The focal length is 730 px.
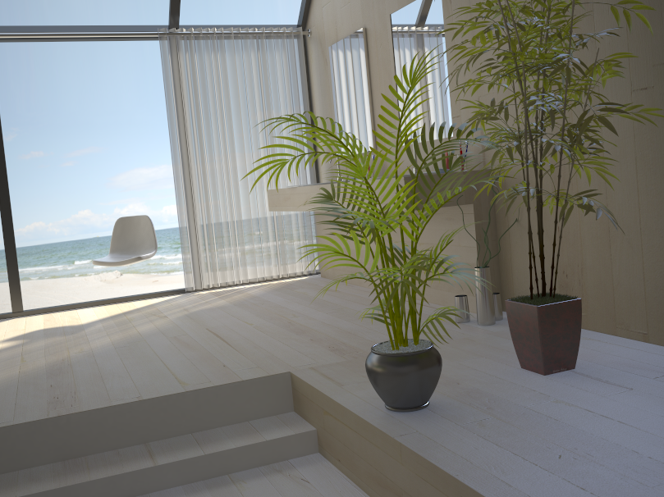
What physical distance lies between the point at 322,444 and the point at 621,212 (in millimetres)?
1566

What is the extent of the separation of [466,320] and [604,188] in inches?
39.5

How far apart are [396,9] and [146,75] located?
11893 mm

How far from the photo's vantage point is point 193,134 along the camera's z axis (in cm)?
574

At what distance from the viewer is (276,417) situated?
305cm

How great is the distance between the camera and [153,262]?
1576 cm

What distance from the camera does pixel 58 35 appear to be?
5332 millimetres

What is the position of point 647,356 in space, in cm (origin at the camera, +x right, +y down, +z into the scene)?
(121, 42, 280)

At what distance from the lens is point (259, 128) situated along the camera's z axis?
5986mm

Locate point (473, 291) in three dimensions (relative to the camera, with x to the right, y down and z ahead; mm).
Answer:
(769, 233, 3942)

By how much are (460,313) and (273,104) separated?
9.76ft

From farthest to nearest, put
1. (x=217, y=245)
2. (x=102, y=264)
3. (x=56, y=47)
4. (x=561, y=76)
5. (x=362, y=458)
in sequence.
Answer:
(x=56, y=47)
(x=217, y=245)
(x=102, y=264)
(x=561, y=76)
(x=362, y=458)

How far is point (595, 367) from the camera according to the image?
107 inches

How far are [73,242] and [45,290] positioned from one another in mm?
1137

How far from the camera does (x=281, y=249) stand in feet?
20.0

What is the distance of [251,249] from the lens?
19.6 ft

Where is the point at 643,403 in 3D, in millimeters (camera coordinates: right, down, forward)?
(970, 485, 2276)

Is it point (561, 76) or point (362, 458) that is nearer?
point (362, 458)

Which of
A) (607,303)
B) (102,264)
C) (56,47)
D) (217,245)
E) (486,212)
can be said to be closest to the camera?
(607,303)

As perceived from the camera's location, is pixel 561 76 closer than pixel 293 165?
Yes

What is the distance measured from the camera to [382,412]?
95.7 inches

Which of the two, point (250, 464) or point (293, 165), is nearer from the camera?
point (250, 464)

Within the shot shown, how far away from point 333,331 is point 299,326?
0.29 metres
